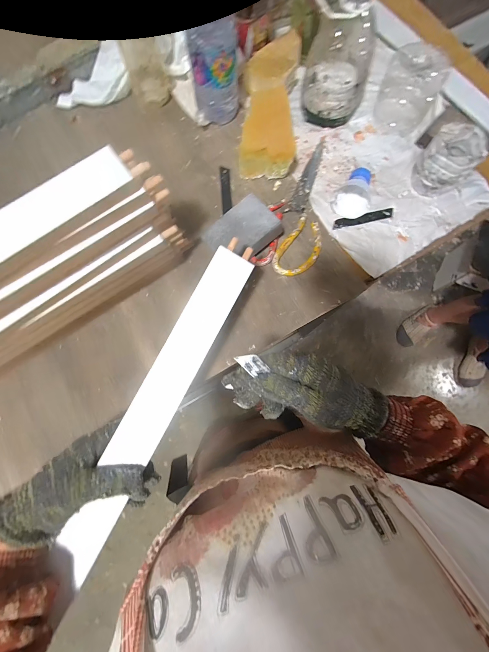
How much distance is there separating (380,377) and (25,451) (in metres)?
1.212

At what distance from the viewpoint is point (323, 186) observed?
1.433 ft

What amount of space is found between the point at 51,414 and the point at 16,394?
6.2 centimetres

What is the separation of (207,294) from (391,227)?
319 mm

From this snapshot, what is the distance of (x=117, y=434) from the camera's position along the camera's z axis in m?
0.281

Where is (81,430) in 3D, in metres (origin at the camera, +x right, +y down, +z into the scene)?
(-0.220, 0.141, 0.358)

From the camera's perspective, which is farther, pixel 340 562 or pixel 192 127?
pixel 192 127

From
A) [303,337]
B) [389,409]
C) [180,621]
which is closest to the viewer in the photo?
[180,621]

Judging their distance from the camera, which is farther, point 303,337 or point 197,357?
point 303,337

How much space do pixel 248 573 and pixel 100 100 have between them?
647 mm

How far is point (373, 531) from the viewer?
0.167m

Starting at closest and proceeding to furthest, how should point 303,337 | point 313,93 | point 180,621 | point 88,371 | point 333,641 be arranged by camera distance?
1. point 333,641
2. point 180,621
3. point 88,371
4. point 313,93
5. point 303,337

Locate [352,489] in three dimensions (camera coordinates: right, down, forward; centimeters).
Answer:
(7.7, 11.6, 19.0)

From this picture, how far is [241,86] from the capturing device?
456 millimetres

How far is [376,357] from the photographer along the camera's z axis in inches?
47.03

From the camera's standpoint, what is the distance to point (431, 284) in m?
1.239

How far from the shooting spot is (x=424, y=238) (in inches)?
16.21

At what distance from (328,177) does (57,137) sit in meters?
0.465

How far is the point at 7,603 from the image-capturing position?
0.707ft

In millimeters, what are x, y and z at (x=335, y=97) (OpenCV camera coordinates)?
(139, -351, 409)

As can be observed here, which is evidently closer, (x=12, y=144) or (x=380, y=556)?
(x=380, y=556)

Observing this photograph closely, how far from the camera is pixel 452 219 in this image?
42.0cm

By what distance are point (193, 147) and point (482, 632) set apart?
57.8cm
